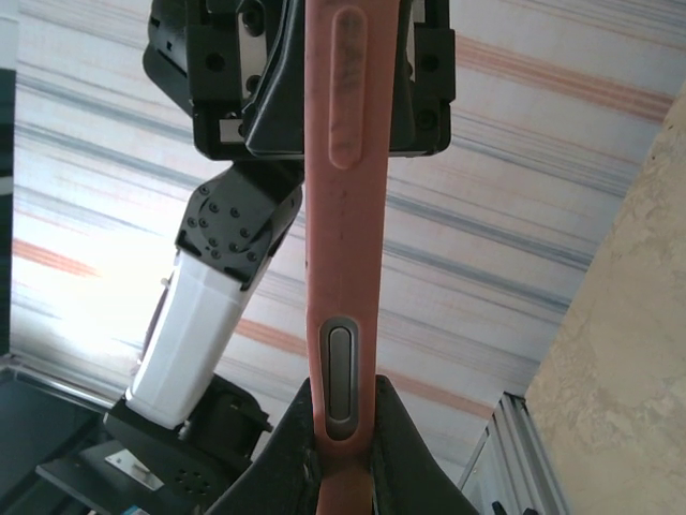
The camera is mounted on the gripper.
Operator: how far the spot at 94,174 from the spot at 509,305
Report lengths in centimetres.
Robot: 72.8 cm
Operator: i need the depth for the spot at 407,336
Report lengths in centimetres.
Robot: 71.3 cm
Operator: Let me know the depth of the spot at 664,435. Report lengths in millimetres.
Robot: 354 mm
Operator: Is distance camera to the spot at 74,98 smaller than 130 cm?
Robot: yes
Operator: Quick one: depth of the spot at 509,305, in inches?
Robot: 26.3 in
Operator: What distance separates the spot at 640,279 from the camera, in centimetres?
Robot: 45.0 cm
